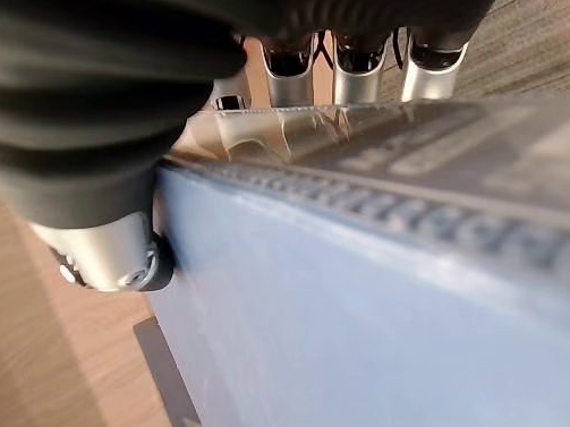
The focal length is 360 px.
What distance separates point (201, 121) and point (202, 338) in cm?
7.1

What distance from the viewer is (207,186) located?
0.073 metres

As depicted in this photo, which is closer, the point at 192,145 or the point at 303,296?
the point at 303,296

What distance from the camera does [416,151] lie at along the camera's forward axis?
74 millimetres

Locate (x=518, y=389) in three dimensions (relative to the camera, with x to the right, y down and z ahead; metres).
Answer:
(0.024, 0.018, 0.035)

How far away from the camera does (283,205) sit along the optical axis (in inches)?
2.20

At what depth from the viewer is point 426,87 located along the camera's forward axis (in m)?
0.131

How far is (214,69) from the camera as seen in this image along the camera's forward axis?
0.205 feet

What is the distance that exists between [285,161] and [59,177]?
0.044m

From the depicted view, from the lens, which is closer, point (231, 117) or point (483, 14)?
point (483, 14)

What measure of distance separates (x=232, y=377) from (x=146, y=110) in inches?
2.96

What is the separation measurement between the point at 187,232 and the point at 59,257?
34mm

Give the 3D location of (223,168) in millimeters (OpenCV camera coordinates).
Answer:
(-13, -9, 75)

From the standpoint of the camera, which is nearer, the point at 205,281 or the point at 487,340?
the point at 487,340

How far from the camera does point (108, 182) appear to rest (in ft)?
0.239

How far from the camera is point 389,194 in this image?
0.049m

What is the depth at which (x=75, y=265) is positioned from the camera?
90 mm
